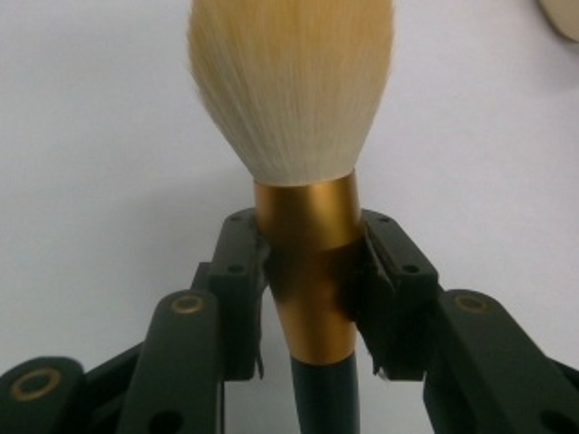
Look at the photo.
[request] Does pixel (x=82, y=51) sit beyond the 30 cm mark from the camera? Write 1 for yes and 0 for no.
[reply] 0
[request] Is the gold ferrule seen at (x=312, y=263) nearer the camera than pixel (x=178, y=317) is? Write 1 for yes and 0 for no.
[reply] 0
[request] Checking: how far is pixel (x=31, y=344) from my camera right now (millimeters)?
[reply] Estimated at 135 mm.
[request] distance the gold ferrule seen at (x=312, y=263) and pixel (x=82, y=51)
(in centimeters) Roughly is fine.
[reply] About 15 cm apart.
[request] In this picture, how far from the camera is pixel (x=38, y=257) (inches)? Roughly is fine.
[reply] Maybe 6 in.
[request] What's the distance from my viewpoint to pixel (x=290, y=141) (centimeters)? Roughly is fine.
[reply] Roughly 8 cm.
